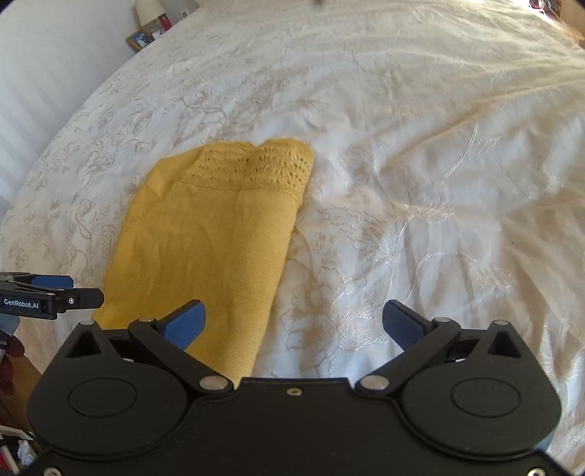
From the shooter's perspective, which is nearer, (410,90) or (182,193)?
(182,193)

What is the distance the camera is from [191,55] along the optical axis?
643 mm

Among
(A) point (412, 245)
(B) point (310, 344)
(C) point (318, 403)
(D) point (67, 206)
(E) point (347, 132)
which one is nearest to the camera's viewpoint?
(C) point (318, 403)

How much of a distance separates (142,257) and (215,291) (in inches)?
4.33

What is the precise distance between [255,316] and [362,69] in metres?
0.38

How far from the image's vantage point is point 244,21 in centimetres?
73.1

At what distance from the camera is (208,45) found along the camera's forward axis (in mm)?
650

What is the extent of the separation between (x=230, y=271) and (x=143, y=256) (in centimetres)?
11.9

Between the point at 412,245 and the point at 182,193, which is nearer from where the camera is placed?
the point at 412,245

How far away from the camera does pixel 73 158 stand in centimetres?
52.8

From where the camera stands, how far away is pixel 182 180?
11.25 inches

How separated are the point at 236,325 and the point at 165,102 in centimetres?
51.4

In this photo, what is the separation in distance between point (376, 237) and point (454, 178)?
0.11m

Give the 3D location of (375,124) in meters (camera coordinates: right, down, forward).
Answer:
(0.093, -0.137, 0.292)

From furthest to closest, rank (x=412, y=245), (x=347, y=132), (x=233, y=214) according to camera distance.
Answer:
(x=347, y=132)
(x=233, y=214)
(x=412, y=245)

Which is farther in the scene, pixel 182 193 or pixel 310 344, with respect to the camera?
pixel 182 193

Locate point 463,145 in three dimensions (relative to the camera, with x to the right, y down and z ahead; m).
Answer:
(0.175, -0.099, 0.235)

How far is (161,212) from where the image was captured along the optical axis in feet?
0.88

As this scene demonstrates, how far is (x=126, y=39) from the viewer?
4.315 ft

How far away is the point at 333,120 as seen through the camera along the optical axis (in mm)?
309

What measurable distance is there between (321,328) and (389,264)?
2.78 inches

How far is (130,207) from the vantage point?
0.930 feet

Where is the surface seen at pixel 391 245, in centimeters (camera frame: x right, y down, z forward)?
(7.6, 0.4, 20.8)
